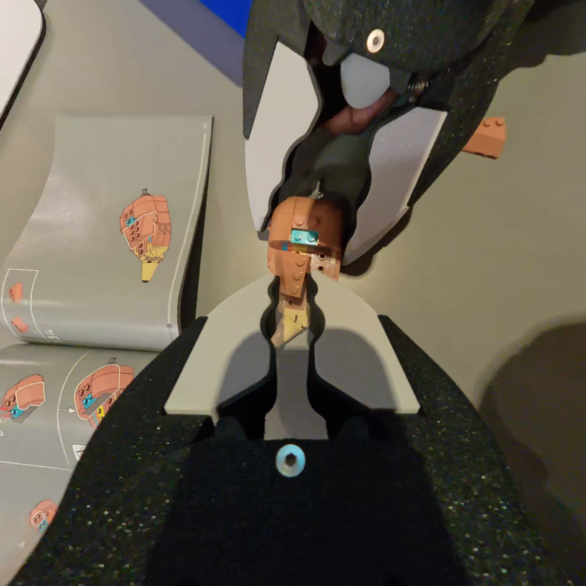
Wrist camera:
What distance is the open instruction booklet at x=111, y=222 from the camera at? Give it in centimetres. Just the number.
17.7

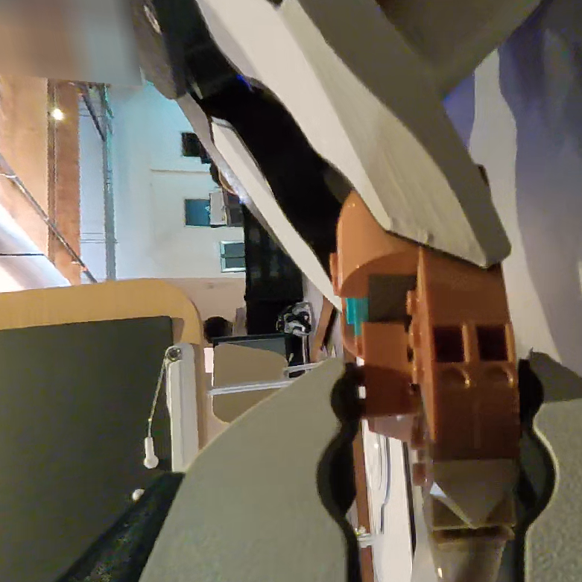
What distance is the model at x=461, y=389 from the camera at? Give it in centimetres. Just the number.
10.2

